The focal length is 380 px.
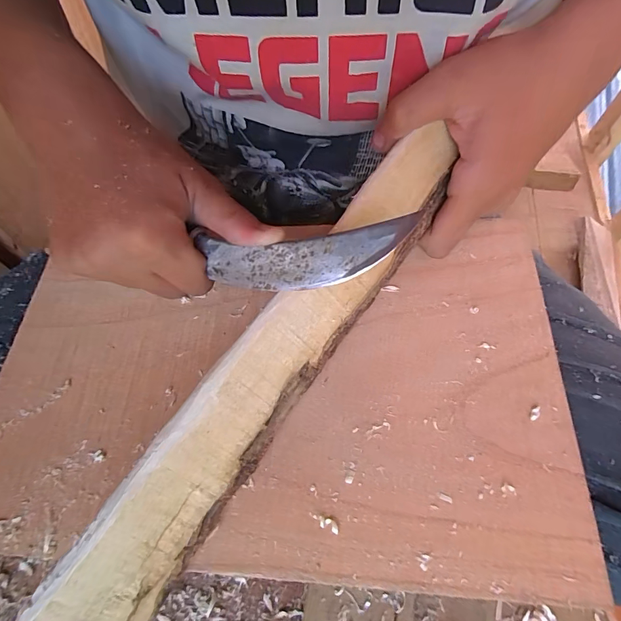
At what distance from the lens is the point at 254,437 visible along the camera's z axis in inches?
6.87

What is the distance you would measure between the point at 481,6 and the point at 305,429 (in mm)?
223

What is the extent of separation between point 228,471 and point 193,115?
24.9 cm

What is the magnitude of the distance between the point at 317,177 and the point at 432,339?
0.476 feet

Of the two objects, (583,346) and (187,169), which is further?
(583,346)

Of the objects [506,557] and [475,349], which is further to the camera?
[475,349]

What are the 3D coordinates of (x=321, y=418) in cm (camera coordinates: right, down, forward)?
(0.6, 5.8, 19.9)

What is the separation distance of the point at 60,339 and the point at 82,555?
0.14 metres

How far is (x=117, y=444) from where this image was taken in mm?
207

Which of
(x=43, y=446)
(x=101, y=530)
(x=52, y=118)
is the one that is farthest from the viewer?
(x=43, y=446)

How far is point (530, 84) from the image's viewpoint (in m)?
0.19

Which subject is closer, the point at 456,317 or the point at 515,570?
the point at 515,570

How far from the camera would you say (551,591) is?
0.15m

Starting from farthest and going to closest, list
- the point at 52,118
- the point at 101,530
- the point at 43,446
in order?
the point at 43,446, the point at 52,118, the point at 101,530

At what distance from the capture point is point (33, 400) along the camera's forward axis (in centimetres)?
22.4

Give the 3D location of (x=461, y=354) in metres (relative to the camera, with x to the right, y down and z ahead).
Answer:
(0.084, 0.025, 0.206)

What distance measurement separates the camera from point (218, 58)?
220 millimetres

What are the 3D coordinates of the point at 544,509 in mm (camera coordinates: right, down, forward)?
(107, 91, 166)

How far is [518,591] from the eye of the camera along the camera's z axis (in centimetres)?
15.3

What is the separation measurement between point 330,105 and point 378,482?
215 millimetres

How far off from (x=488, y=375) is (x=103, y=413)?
8.51 inches

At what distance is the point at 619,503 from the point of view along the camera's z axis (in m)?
0.18

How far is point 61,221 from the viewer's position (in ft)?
0.61
